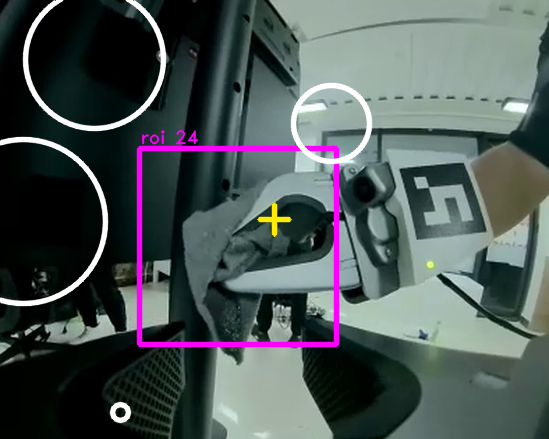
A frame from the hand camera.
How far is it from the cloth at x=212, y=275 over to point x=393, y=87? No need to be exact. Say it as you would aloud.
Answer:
three hundred forty-eight centimetres
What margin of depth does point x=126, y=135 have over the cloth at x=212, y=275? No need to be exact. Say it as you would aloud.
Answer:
five centimetres
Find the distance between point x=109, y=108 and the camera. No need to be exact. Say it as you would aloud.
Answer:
sixteen centimetres
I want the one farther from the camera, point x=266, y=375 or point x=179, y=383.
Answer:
point x=266, y=375
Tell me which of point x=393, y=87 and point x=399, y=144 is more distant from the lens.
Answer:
point x=399, y=144
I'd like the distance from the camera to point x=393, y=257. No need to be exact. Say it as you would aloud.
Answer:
fourteen centimetres
